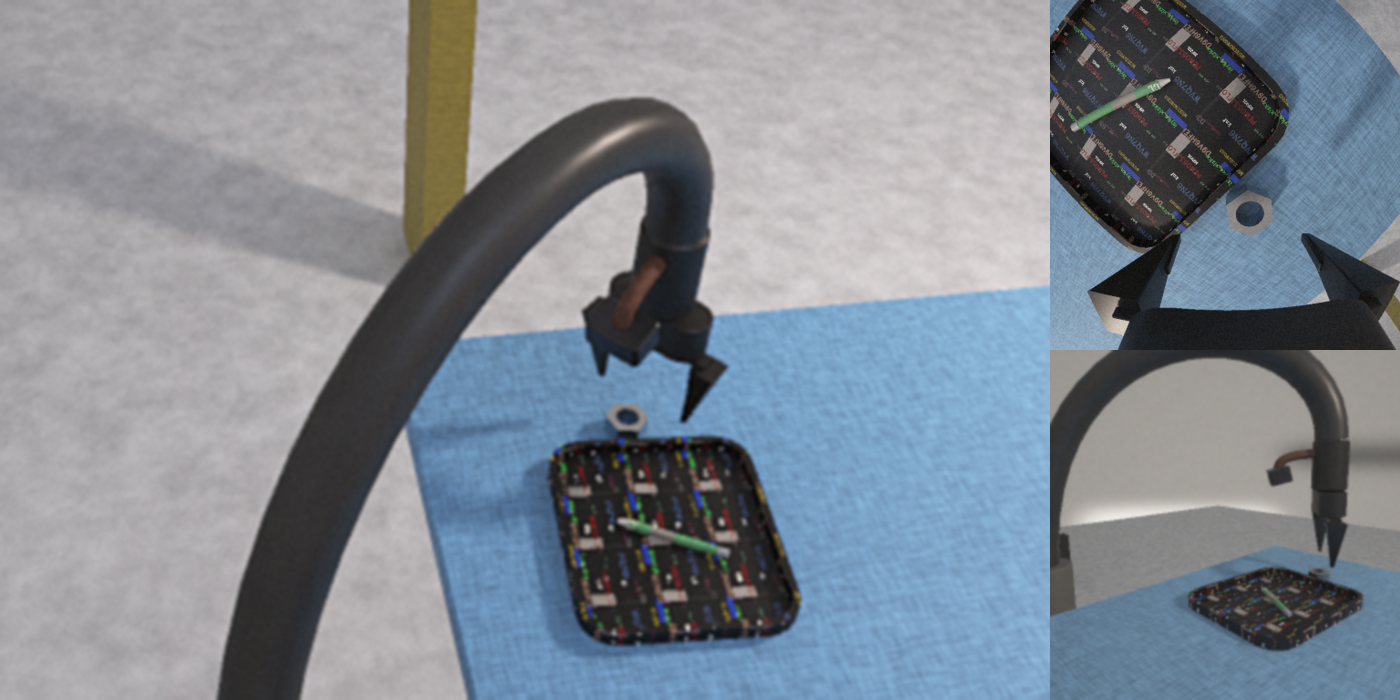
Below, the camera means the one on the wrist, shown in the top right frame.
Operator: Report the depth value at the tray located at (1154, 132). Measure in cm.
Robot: Its depth is about 15.1 cm.
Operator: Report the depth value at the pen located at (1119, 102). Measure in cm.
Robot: Its depth is about 13.8 cm.
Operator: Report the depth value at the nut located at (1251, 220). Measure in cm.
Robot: Its depth is about 16.4 cm.
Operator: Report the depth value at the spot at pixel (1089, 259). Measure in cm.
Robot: Its depth is about 18.8 cm.
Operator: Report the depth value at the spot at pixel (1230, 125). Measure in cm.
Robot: Its depth is about 15.0 cm.
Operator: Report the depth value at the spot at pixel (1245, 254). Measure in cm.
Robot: Its depth is about 18.3 cm.
